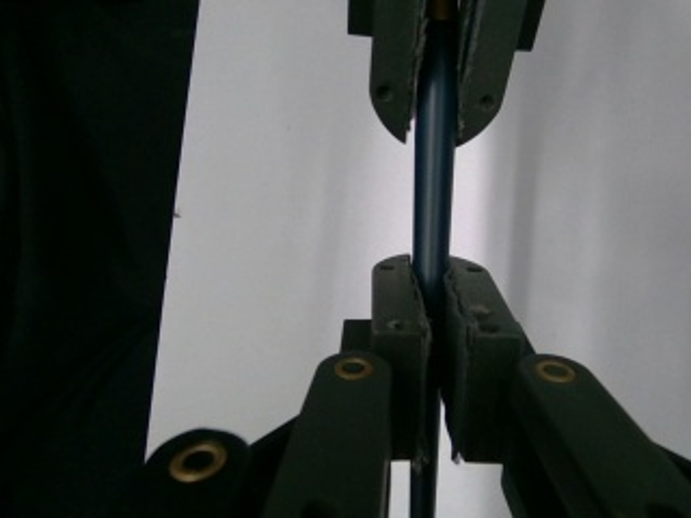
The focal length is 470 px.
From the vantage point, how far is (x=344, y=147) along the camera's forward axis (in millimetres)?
192

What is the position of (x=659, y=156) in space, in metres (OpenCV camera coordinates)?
(0.121, -0.040, 0.171)

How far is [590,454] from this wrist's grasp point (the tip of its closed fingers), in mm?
63

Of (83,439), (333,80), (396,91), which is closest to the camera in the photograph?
(396,91)

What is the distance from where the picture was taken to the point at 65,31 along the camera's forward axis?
0.309 m

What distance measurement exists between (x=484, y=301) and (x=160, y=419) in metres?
0.155

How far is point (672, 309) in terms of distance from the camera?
0.538 feet

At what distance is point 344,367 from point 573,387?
33mm

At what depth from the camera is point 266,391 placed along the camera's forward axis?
18.5 centimetres

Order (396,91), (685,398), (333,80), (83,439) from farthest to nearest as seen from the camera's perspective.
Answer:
(83,439) → (333,80) → (685,398) → (396,91)

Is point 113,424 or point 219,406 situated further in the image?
point 113,424

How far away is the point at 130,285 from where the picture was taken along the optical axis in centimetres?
30.0

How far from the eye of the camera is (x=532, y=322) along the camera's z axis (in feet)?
0.564

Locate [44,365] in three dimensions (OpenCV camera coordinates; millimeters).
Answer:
(-175, 62, 286)

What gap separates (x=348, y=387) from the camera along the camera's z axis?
6.7cm

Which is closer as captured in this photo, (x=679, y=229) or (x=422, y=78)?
(x=422, y=78)

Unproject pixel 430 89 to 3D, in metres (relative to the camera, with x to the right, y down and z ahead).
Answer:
(0.014, -0.028, 0.077)

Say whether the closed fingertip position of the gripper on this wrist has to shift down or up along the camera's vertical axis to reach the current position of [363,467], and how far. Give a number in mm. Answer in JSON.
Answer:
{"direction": "down", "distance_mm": 17}

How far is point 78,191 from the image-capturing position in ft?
0.953

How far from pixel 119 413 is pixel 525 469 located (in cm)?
29.1

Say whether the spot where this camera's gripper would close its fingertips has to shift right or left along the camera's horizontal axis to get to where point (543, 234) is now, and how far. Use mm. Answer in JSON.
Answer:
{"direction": "right", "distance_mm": 59}

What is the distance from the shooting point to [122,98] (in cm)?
30.1

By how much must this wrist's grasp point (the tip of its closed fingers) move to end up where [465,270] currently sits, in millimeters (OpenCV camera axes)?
(8, -4, -16)

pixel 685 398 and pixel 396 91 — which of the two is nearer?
pixel 396 91

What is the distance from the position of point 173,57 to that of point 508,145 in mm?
231

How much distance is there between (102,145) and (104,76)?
0.148ft

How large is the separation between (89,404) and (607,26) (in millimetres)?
340
